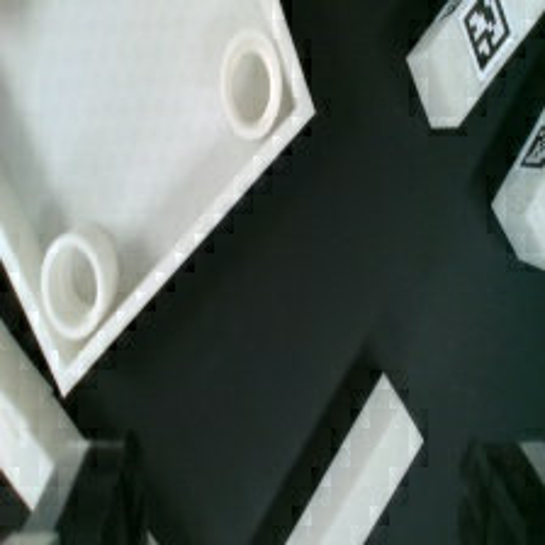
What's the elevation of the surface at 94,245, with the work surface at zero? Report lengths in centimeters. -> roughly 2.1 cm
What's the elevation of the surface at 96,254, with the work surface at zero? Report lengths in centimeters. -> roughly 2.4 cm
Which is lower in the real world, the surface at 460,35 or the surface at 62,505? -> the surface at 460,35
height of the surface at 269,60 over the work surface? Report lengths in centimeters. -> roughly 2.6 cm
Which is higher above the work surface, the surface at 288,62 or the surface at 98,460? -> the surface at 98,460
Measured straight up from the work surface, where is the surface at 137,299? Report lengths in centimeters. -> roughly 2.7 cm
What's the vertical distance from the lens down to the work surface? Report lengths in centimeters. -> roughly 23.9 cm
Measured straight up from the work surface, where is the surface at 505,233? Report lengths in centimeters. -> roughly 0.0 cm
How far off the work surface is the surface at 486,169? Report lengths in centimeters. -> roughly 0.0 cm
